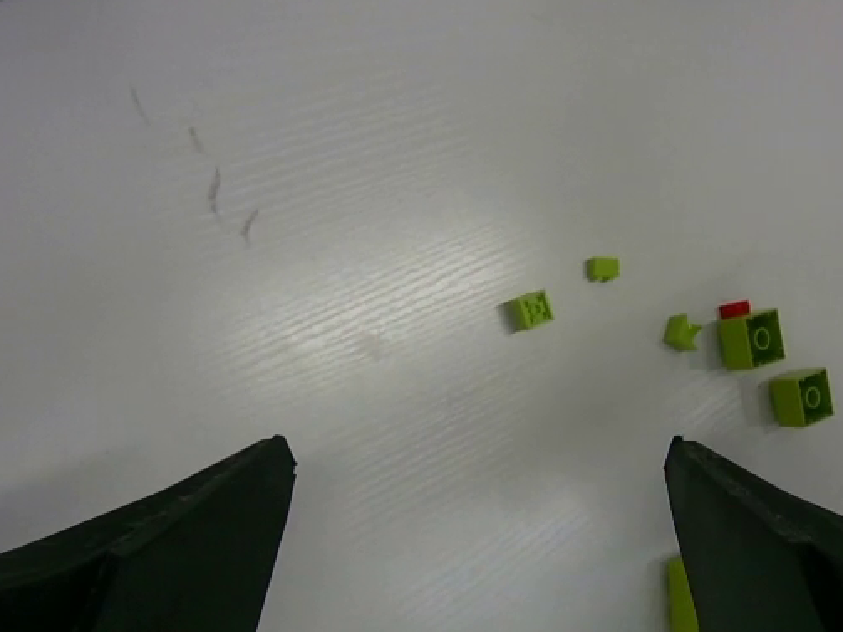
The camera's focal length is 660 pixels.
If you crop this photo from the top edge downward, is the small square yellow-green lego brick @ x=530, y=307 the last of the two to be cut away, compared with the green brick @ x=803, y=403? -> No.
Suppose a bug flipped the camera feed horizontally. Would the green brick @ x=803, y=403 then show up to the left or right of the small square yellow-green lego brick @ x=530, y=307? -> Left.
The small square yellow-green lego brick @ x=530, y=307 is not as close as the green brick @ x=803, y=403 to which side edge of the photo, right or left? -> Right.
